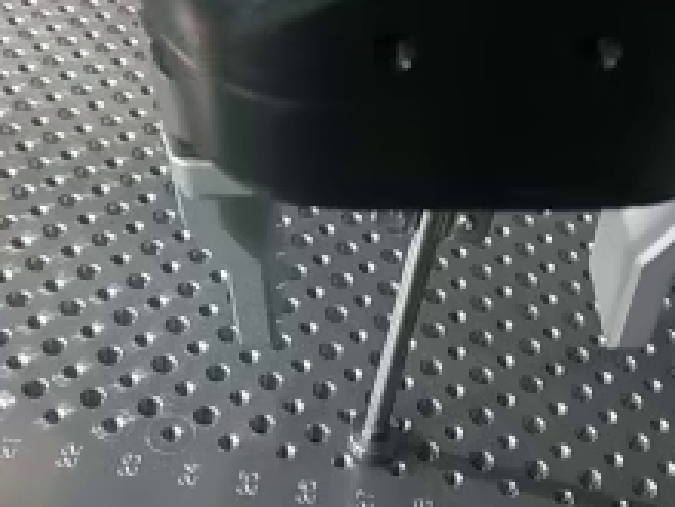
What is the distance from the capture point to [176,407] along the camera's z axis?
33.2 cm

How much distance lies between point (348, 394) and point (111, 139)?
0.584 ft

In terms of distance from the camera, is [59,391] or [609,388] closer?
[59,391]

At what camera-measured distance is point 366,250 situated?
40.5 centimetres

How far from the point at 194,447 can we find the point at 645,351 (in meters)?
0.191

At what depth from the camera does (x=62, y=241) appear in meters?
0.386

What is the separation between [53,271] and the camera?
37.3 cm

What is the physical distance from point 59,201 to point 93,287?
0.056 m

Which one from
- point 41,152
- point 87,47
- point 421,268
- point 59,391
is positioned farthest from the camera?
point 87,47

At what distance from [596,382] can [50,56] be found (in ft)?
1.025

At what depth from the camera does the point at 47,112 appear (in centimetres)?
44.8

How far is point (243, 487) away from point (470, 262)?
15.2 cm

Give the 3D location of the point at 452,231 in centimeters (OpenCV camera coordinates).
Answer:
(5.2, -1.0, 42.2)

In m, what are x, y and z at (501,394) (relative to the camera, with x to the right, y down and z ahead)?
(0.063, 0.054, 0.356)

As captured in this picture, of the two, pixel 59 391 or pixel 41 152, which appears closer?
pixel 59 391

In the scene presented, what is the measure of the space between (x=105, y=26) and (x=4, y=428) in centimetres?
26.5

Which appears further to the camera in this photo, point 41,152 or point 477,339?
point 41,152

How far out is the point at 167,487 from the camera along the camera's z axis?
30.8 cm

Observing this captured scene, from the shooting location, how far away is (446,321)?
0.380 meters

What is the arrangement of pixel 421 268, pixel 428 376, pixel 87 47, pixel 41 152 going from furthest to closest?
pixel 87 47 → pixel 41 152 → pixel 428 376 → pixel 421 268

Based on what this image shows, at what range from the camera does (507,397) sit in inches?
14.01

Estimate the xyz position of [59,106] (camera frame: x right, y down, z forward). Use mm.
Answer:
(-132, -70, 453)

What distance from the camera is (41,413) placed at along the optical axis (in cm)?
32.3
